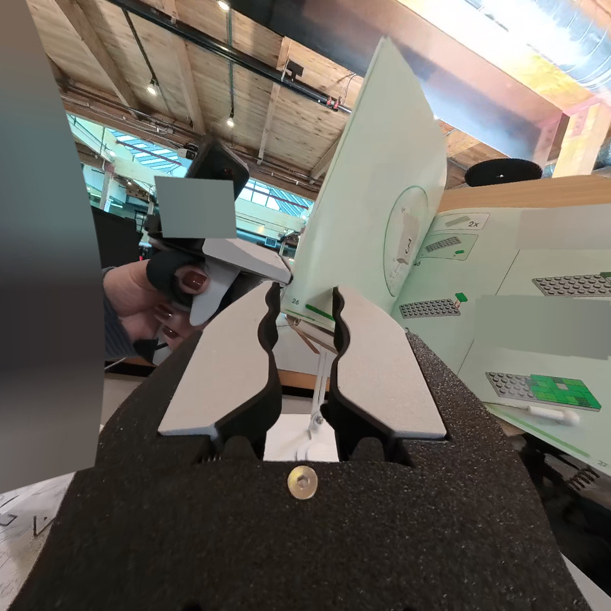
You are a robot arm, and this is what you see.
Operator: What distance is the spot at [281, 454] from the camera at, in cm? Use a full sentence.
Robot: The spot at [281, 454] lies at roughly 32.9 cm from the camera.
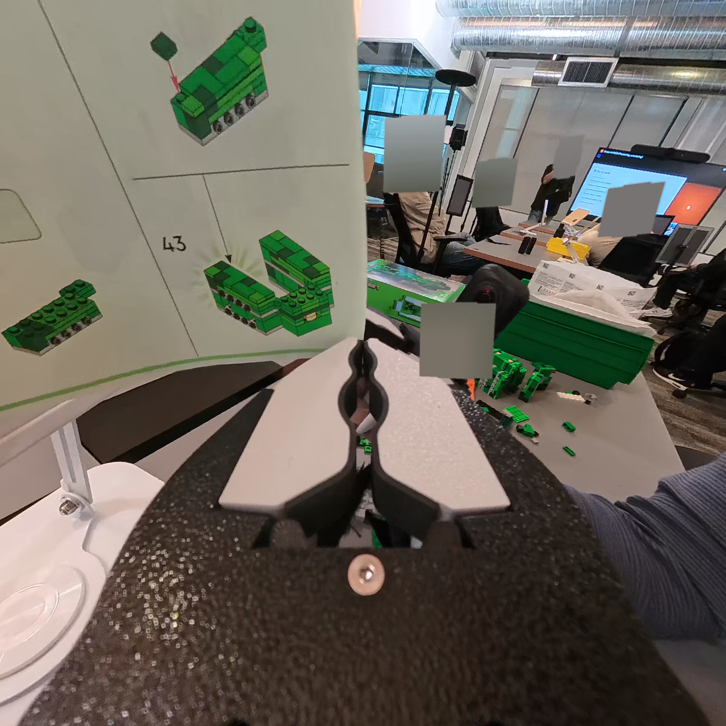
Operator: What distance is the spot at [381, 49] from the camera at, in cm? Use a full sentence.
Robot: The spot at [381, 49] lies at roughly 450.4 cm from the camera.
